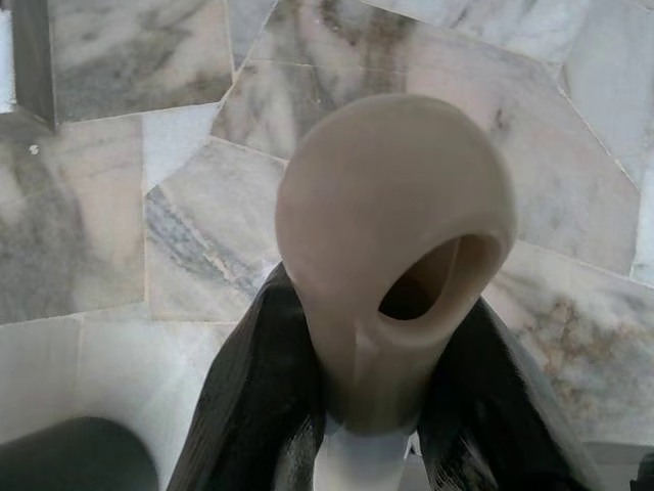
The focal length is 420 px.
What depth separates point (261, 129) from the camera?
0.71 meters

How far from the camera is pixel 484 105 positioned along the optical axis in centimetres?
72.6

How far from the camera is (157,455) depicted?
0.65 metres

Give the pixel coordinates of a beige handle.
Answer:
[394,234]

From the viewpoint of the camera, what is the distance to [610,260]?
70.4 cm

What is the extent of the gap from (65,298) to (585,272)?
33.89 inches

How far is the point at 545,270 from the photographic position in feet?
2.29

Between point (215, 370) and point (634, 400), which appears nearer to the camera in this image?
point (215, 370)

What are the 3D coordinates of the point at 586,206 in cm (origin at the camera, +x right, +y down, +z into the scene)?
(43.6, -6.6, 71.0)

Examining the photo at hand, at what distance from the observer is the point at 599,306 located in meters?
0.70

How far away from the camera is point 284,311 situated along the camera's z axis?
0.07 metres

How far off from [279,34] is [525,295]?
617 millimetres

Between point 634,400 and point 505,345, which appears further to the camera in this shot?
point 634,400

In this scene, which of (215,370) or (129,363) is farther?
(129,363)

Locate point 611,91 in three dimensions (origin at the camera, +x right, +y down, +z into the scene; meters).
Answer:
(0.498, -0.272, 0.737)

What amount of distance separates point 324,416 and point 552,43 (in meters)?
0.88

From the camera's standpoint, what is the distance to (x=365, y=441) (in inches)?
3.05

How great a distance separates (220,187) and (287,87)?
21.0 cm
